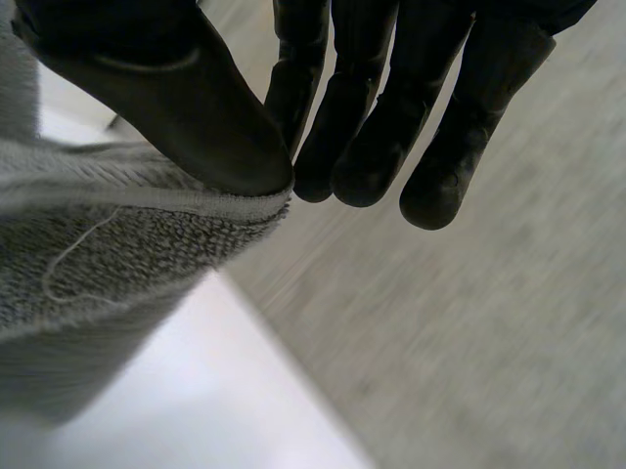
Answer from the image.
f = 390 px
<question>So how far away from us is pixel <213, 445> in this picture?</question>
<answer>Maybe 0.418 m.</answer>
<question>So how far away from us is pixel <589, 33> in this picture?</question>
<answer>Maybe 0.519 m.</answer>
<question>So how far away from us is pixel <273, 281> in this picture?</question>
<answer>Maybe 0.678 m.</answer>
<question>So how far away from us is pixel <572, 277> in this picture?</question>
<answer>Maybe 0.499 m.</answer>
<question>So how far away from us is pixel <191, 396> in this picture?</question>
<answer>Maybe 0.445 m.</answer>
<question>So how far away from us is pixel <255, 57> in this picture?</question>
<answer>Maybe 0.742 m.</answer>
